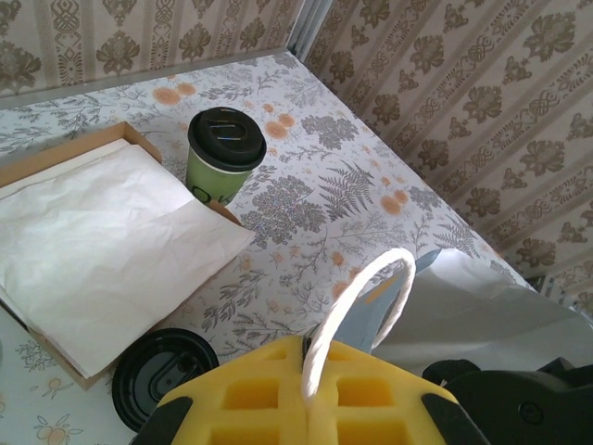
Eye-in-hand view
### What distance is the surface at column 378, row 244 from the camera at in m? Return JSON.
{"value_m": 0.572}

### Depth estimate for the surface at column 160, row 362, please. Report lengths in m. Return JSON.
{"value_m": 0.335}

### Estimate, in the real 3D scene, the distance from the surface at column 344, row 175 to the surface at column 255, row 82. Report lengths in m. Return JSON.
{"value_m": 0.247}

### What depth does the camera see the surface at column 344, row 175 at in m? Return JSON.
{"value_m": 0.631}

### Between the surface at column 420, row 186 and the surface at column 169, row 339, how far is it in m? Return JSON.
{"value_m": 0.545}

### Less than 0.2 metres from the camera: is that where the surface at column 169, row 339 is? Return JSON.
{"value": false}

### Find out if the surface at column 394, row 381 is farther than 0.04 metres from the camera
Return JSON.
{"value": true}

